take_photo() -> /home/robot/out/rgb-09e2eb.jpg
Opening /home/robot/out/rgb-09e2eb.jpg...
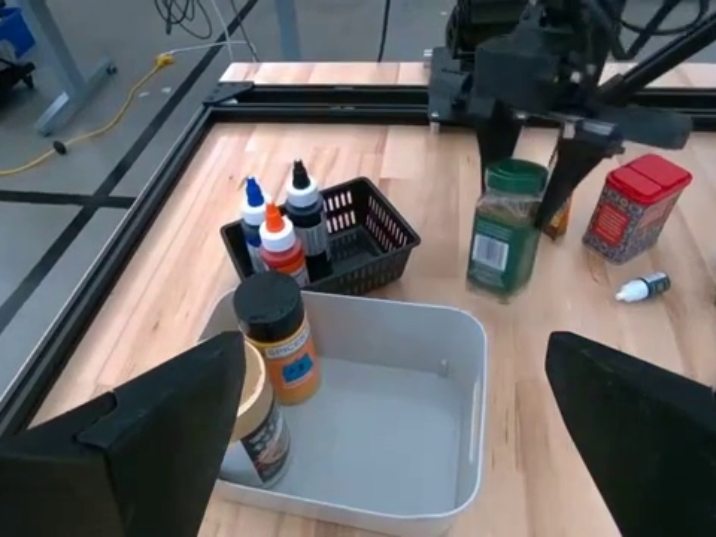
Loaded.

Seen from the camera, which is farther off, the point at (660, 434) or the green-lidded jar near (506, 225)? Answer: Looking at the point at (660, 434) and the green-lidded jar near (506, 225), the one further back is the green-lidded jar near (506, 225).
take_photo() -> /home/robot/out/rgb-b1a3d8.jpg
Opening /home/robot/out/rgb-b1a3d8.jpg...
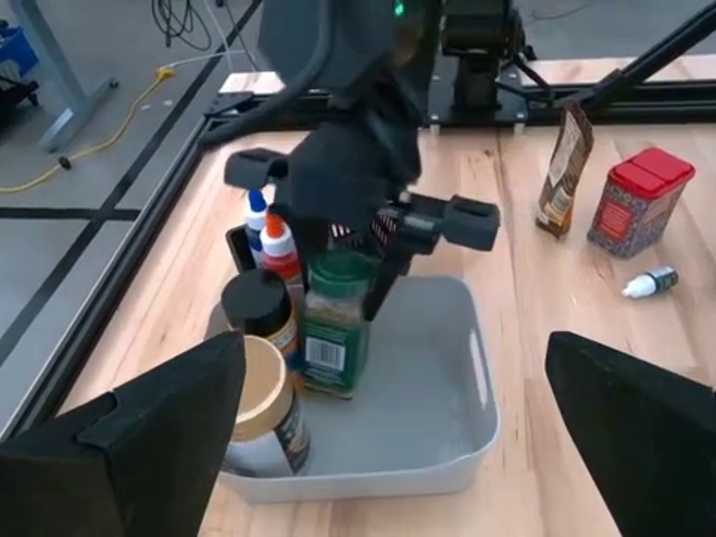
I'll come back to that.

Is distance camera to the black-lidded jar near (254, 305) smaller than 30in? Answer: yes
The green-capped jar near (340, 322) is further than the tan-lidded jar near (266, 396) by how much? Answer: Compared with the tan-lidded jar near (266, 396), the green-capped jar near (340, 322) is farther from the lens by 2.4in.
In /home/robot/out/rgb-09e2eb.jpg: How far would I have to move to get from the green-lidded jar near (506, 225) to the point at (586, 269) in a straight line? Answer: The green-lidded jar near (506, 225) and the point at (586, 269) sit about 5.6in from each other.
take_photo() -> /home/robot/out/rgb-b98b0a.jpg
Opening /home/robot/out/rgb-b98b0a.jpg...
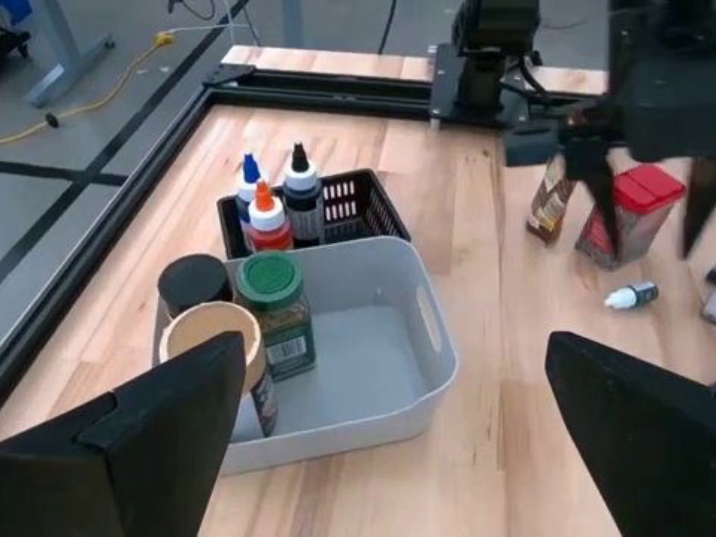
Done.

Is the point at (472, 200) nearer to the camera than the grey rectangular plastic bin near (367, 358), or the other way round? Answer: Of the grey rectangular plastic bin near (367, 358) and the point at (472, 200), the one in front from the camera's view is the grey rectangular plastic bin near (367, 358).
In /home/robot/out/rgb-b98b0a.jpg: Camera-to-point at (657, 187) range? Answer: From the look of it, the point at (657, 187) is 16.5in from the camera.
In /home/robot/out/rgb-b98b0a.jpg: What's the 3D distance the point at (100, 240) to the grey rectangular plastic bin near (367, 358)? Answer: In the real scene, the point at (100, 240) and the grey rectangular plastic bin near (367, 358) are separated by 11.4in, point to point.
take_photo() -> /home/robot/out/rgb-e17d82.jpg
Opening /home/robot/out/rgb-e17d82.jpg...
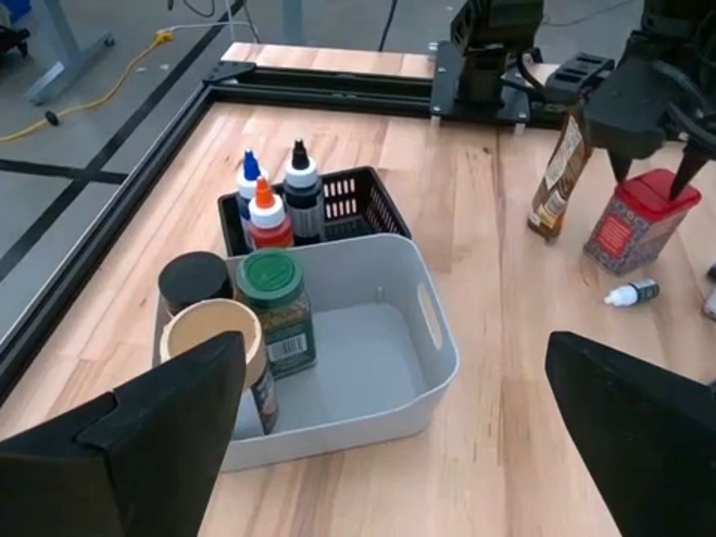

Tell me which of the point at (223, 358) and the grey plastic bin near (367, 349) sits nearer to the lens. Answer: In the comparison between the point at (223, 358) and the grey plastic bin near (367, 349), the closer to the camera is the point at (223, 358).
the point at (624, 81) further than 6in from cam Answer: yes
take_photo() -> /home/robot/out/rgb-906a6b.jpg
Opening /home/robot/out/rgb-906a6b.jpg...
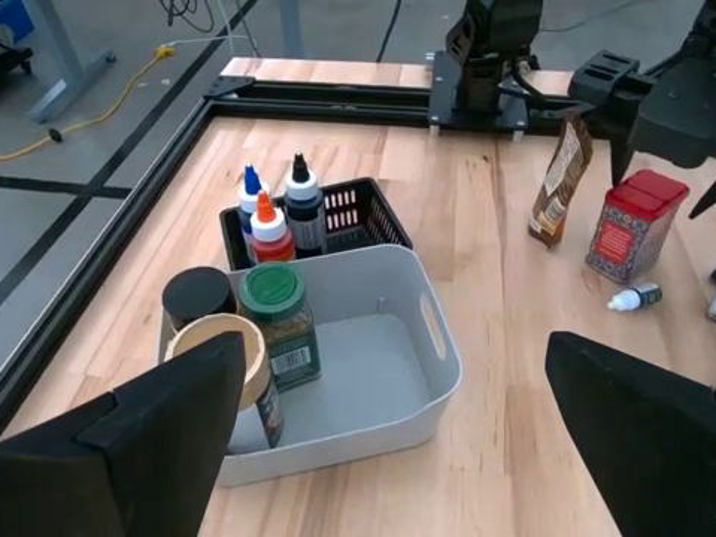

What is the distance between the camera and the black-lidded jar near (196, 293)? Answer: From the look of it, the black-lidded jar near (196, 293) is 12.1in from the camera.
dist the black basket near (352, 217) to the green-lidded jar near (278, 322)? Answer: Taking depth into account, the black basket near (352, 217) and the green-lidded jar near (278, 322) are 8.3in apart.
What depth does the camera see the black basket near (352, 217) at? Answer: In camera coordinates, the black basket near (352, 217) has a depth of 19.8in.
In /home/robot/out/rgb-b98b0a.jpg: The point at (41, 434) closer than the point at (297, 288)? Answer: yes
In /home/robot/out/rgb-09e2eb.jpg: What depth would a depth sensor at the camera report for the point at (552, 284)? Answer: The depth of the point at (552, 284) is 17.6in.
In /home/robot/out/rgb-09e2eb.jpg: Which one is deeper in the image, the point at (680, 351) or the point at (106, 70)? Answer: When the point at (106, 70) and the point at (680, 351) are compared by camera distance, the farther is the point at (106, 70).
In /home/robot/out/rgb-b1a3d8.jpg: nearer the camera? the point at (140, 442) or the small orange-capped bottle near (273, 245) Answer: Comparing the point at (140, 442) and the small orange-capped bottle near (273, 245), the smaller distance from the camera belongs to the point at (140, 442).
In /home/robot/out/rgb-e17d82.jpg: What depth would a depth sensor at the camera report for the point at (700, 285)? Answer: From the lens, the point at (700, 285) is about 17.7in away.
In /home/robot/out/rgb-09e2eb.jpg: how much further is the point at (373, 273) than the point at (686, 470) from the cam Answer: Along the optical axis, the point at (373, 273) is offset behind the point at (686, 470) by 14.2in.
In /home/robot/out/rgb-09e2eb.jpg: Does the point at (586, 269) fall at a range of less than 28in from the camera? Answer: yes
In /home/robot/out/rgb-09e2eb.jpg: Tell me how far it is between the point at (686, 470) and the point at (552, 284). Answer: distance from the point at (686, 470) to the point at (552, 284) is roughly 15.9in
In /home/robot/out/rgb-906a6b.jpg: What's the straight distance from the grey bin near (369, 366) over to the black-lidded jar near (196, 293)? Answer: Between the grey bin near (369, 366) and the black-lidded jar near (196, 293), the distance is 6.3in.
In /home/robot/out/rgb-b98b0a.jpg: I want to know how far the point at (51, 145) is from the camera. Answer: The camera sees the point at (51, 145) at a depth of 81.4in.
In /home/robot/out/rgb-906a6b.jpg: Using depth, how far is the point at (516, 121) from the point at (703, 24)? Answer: A string stretched from the point at (516, 121) to the point at (703, 24) would measure 11.9in.
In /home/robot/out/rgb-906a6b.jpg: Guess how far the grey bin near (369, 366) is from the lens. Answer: The camera is separated from the grey bin near (369, 366) by 15.7in.
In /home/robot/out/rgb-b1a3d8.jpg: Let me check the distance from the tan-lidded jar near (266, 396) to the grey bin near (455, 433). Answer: As the crow flies, the tan-lidded jar near (266, 396) to the grey bin near (455, 433) is 6.3in.
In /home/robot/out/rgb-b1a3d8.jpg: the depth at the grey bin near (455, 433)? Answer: The grey bin near (455, 433) lies at roughly 14.1in from the camera.
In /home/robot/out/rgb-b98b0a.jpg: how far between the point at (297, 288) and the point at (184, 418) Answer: Measured point to point, the point at (297, 288) and the point at (184, 418) are 9.4in apart.
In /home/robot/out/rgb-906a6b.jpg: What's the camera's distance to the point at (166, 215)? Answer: The distance from the camera to the point at (166, 215) comes out to 21.2in.
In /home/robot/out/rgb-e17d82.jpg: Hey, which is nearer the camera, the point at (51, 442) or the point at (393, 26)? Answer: In the comparison between the point at (51, 442) and the point at (393, 26), the closer to the camera is the point at (51, 442).
